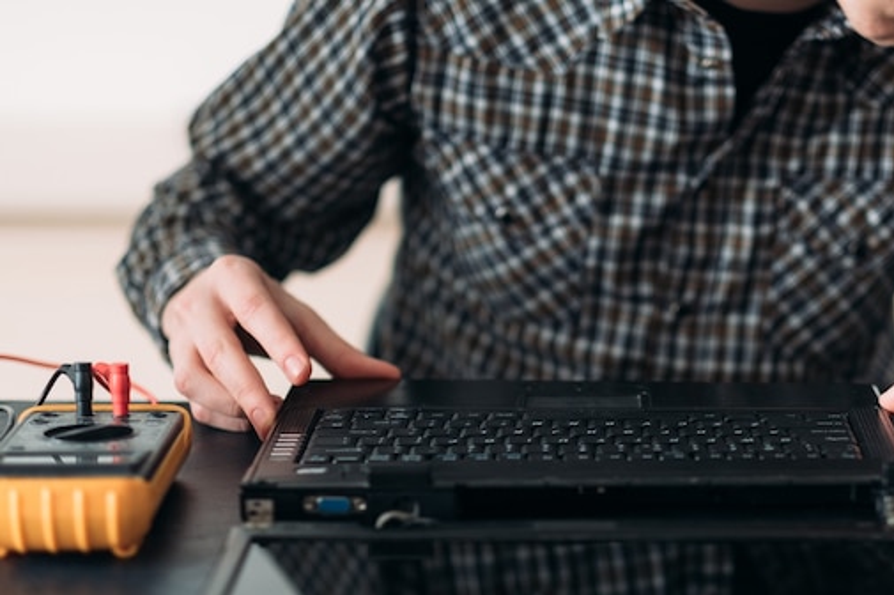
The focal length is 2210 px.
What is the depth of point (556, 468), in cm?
110.3
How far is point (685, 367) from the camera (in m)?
1.542
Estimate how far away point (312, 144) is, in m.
1.521
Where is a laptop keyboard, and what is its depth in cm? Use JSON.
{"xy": [572, 434], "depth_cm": 115.5}
